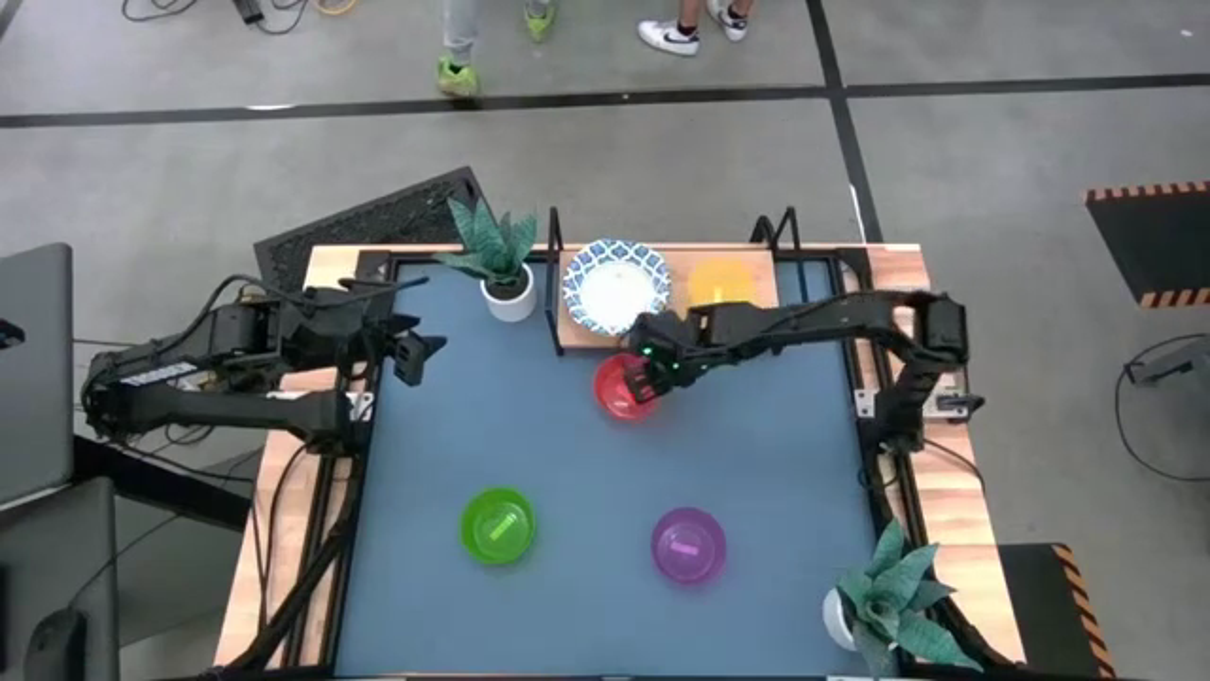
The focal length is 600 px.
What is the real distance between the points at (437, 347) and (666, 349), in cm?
31.4
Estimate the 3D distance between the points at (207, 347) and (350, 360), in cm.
15.2
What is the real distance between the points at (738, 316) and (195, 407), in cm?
73.7
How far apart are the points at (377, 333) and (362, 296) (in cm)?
5.0
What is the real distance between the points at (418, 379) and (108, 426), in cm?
38.4
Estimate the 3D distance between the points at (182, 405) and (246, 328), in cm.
24.6
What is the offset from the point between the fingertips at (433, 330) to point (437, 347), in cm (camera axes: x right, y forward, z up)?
1.6, -3.6, -2.4
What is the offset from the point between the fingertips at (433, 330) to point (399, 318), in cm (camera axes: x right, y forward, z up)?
-4.5, -1.2, 1.6
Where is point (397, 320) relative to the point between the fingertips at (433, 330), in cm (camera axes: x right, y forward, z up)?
-4.7, -1.3, 1.3
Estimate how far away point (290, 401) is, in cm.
89.4
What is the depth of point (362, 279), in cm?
75.7
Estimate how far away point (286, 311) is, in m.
0.682
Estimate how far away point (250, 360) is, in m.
0.653
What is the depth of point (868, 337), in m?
0.697
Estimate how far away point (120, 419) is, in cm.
73.3
